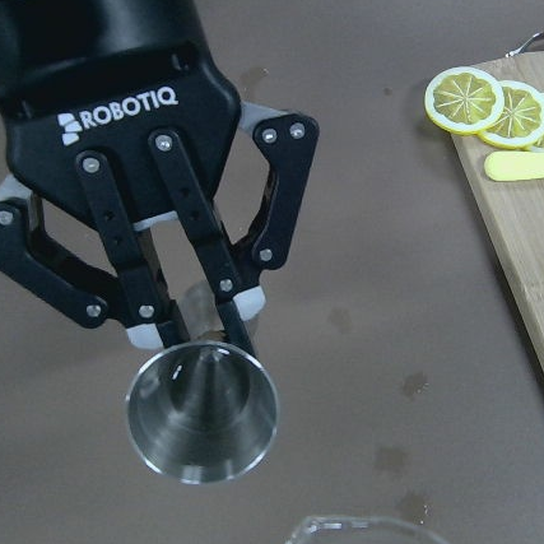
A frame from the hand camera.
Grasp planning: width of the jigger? Best guess: 0.047 metres.
